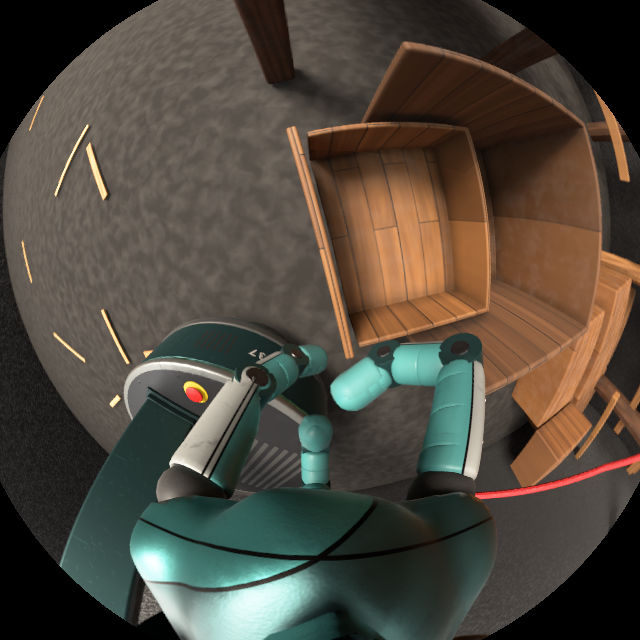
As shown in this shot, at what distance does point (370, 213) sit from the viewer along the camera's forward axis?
36.9cm

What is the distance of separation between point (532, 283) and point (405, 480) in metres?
1.221

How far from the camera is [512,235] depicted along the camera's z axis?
35.7 cm

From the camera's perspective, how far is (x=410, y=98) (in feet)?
0.494

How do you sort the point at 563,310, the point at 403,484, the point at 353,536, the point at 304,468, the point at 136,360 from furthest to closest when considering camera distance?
the point at 403,484
the point at 136,360
the point at 563,310
the point at 304,468
the point at 353,536

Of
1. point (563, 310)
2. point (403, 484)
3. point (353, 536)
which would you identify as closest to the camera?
point (353, 536)

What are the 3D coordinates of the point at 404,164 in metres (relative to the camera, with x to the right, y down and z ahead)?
(0.166, -0.305, 0.324)

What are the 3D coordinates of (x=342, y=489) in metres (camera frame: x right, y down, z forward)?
(0.131, 0.989, 0.985)

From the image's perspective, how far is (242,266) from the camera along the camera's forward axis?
475 millimetres

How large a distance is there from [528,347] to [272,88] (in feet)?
2.427

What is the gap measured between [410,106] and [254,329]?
0.495 metres

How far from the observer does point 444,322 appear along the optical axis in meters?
0.333

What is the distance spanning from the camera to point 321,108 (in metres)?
0.320

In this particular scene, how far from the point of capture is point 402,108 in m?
0.180

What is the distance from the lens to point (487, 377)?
222 mm

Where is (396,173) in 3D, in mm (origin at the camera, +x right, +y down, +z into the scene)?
(148, -284, 333)

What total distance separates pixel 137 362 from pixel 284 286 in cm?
65.0

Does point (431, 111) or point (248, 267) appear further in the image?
point (248, 267)

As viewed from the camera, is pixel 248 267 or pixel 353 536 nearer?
pixel 353 536

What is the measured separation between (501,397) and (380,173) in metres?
1.054

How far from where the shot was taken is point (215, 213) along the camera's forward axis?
0.419m

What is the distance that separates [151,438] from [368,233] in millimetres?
547

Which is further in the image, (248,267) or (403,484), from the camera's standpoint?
(403,484)
